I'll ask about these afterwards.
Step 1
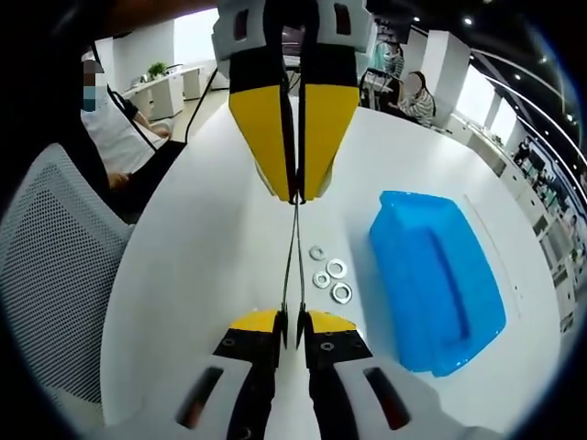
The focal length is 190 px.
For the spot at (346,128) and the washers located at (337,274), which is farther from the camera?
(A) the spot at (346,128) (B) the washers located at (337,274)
(B)
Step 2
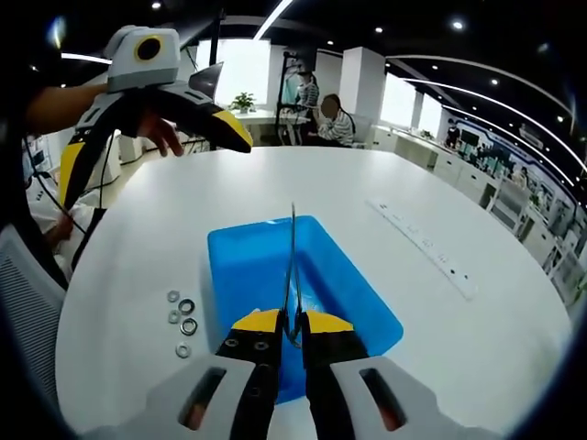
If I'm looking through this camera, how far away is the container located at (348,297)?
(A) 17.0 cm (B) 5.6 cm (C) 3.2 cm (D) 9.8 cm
(A)
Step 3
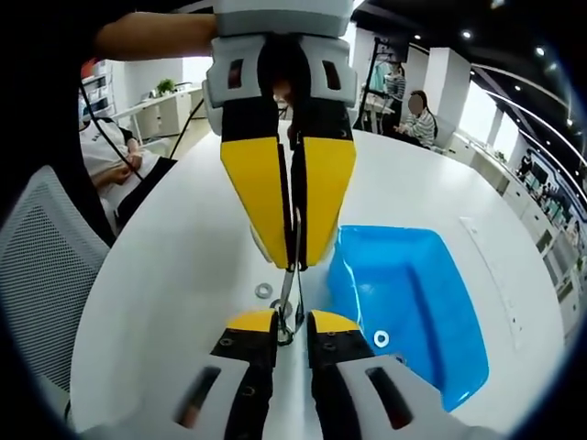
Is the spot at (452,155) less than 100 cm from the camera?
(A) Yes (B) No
(B)
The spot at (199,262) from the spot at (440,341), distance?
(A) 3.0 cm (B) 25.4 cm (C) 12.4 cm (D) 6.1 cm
(B)
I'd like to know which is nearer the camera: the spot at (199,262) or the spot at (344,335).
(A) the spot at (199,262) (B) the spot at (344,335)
(B)
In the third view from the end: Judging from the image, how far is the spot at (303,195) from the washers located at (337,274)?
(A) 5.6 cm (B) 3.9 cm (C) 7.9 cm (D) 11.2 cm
(D)
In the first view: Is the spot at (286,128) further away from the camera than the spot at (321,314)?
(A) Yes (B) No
(B)
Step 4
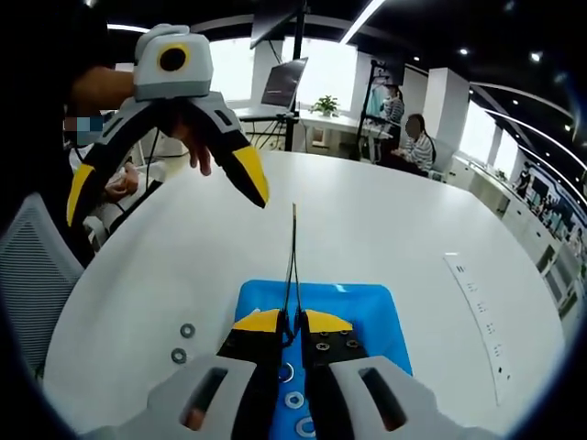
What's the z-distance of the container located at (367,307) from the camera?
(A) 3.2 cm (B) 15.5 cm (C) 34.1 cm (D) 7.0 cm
(B)
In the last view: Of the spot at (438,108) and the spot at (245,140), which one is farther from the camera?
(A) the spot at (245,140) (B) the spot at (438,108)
(B)
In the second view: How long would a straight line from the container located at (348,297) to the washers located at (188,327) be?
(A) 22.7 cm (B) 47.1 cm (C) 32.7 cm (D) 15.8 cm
(D)
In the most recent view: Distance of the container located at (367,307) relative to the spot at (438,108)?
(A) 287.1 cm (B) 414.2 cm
(B)
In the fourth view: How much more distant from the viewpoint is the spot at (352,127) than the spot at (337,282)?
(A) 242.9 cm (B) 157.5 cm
(B)
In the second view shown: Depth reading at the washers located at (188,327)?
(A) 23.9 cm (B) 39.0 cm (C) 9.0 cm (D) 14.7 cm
(D)
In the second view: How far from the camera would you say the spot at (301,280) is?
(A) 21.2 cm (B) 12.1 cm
(A)
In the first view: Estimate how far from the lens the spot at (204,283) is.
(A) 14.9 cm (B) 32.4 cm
(A)
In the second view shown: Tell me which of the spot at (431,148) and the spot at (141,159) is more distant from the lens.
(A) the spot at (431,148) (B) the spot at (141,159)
(B)
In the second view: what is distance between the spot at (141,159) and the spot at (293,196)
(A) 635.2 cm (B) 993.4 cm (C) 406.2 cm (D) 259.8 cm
(C)
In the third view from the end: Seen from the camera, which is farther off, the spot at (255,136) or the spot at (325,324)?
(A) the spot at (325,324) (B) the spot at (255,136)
(B)
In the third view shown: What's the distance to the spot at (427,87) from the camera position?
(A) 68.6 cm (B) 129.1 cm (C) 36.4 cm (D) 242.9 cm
(D)
